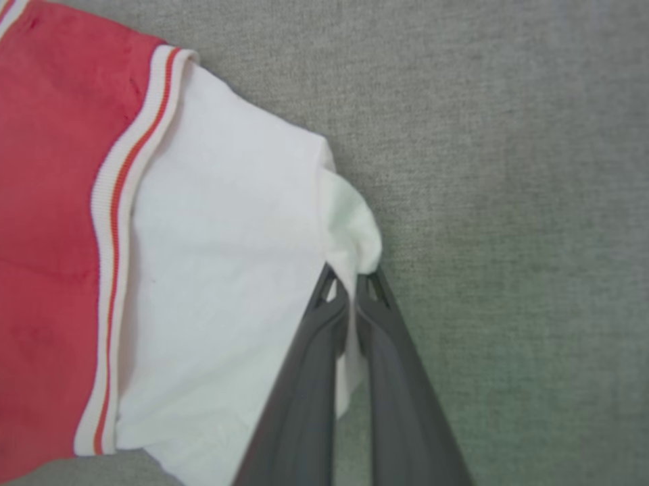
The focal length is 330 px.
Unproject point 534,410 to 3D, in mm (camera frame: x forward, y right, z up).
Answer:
(95, 64, -52)

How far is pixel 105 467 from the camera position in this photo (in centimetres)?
14.0

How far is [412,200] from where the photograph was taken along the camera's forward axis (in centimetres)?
10.5

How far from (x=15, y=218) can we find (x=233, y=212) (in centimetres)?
10.1

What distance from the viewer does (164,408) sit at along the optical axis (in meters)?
0.126

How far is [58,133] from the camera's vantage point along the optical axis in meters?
0.139

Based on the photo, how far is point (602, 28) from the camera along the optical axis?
0.092 meters

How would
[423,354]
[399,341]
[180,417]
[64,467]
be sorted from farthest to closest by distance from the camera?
[64,467] → [180,417] → [423,354] → [399,341]

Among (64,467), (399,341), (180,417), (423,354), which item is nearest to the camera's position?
(399,341)

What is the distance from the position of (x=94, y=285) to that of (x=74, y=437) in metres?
0.064

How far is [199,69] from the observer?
123 mm

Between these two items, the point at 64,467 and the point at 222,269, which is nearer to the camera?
the point at 222,269

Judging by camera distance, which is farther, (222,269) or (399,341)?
(222,269)

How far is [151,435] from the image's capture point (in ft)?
0.418

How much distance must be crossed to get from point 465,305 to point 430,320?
0.039ft

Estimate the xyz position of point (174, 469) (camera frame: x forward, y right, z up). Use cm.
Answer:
(12.6, -5.7, -8.6)

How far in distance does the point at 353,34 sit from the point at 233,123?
52 mm

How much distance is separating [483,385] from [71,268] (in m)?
0.163

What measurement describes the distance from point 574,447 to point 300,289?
0.322 feet

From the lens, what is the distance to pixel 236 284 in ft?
0.393

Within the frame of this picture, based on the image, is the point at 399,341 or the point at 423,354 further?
the point at 423,354

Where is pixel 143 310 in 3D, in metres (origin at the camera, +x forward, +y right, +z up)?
(0.130, -0.069, -0.026)

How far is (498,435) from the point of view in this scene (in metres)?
0.098
